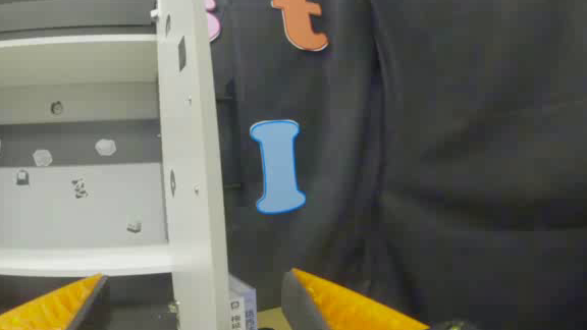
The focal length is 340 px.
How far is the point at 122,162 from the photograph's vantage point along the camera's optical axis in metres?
0.72

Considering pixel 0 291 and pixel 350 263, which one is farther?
pixel 350 263

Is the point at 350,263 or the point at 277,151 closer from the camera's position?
the point at 277,151

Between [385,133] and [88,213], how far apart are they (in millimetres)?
1039

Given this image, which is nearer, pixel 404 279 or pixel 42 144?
pixel 42 144

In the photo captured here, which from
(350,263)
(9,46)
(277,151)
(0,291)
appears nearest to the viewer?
(9,46)

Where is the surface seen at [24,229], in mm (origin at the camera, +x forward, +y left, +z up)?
(580, 632, -202)

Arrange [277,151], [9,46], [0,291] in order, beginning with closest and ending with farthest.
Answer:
[9,46] → [0,291] → [277,151]

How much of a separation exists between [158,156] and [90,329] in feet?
2.38

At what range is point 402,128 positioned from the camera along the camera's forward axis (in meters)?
1.15

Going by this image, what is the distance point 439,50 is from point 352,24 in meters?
0.37

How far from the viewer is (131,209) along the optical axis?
2.380ft

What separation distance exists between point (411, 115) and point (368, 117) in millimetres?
161

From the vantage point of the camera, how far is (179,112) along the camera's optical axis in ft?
1.12

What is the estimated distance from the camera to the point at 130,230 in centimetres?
72.2

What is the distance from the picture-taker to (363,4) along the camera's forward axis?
1.21m

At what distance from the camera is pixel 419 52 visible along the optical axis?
1.07 metres

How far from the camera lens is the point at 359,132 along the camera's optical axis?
1.13 meters

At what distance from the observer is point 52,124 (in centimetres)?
62.3

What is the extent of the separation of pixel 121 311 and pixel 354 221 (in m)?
0.81

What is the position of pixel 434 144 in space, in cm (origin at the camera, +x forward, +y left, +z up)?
(103.6, -48.6, 6.8)

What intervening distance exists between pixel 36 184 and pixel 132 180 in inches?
9.89

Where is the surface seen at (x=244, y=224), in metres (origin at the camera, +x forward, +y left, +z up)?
(0.949, 0.140, -0.202)
